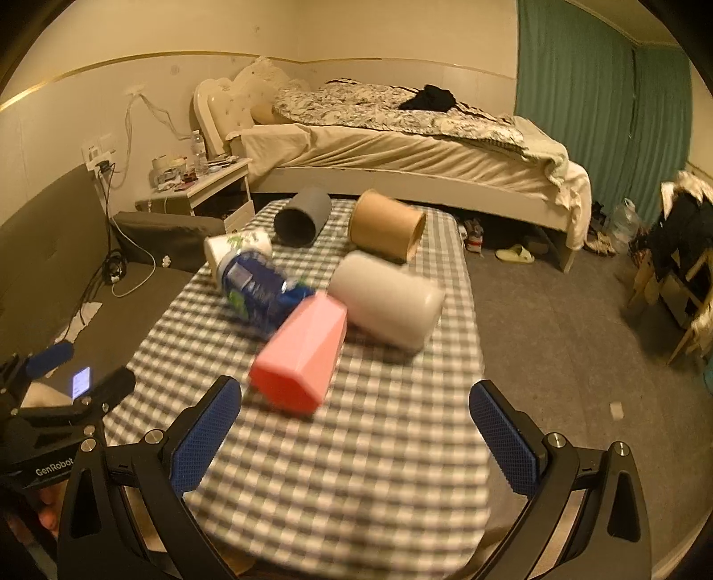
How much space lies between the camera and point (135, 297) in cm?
63.3

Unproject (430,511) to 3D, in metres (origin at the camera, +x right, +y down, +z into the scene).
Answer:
(0.055, 0.158, 0.155)

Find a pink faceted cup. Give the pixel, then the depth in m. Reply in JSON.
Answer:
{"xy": [301, 354], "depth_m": 0.200}

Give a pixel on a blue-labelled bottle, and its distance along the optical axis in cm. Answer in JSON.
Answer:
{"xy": [258, 288], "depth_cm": 25.1}

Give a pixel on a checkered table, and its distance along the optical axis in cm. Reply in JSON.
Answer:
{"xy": [356, 445], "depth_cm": 20.1}

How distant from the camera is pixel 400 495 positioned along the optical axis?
0.167m

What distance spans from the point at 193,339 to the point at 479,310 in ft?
3.367

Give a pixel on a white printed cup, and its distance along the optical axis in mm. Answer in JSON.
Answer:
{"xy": [235, 248], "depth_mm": 295}

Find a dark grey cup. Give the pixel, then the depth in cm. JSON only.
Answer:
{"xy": [303, 217], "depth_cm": 40.7}

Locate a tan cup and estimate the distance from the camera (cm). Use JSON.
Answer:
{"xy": [387, 226], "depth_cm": 35.2}

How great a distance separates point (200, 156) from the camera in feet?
2.999

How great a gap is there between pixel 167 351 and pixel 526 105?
3081 mm

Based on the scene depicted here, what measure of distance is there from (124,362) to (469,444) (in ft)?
2.310

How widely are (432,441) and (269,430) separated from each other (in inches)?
5.40

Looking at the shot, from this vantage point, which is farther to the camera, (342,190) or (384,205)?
(342,190)

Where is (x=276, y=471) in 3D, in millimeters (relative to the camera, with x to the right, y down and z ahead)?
(-63, 136, 181)

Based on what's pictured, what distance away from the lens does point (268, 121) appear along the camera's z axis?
136.8 cm

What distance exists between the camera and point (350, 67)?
1923 millimetres

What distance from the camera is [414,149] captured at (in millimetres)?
1091

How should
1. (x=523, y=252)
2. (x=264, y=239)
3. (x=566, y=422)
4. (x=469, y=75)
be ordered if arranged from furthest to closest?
(x=469, y=75) → (x=523, y=252) → (x=566, y=422) → (x=264, y=239)

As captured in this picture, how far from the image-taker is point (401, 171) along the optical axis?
1163mm

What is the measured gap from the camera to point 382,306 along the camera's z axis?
247 mm

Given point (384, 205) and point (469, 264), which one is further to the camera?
point (469, 264)
